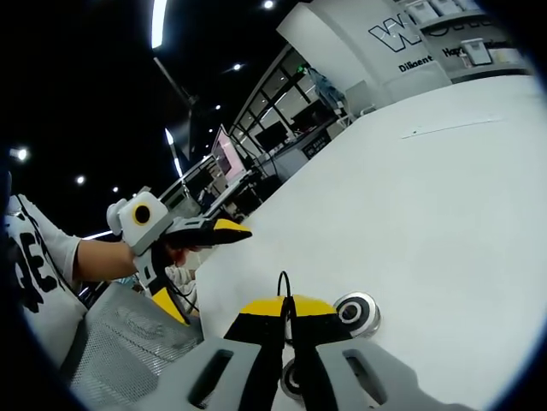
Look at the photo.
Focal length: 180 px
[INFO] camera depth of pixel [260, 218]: 0.544m.
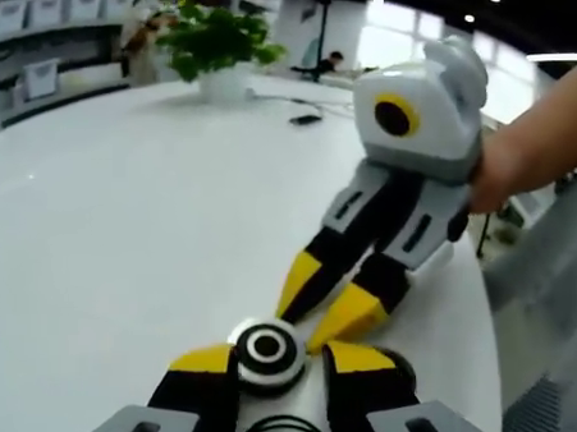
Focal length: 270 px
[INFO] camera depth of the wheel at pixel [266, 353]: 0.124m.
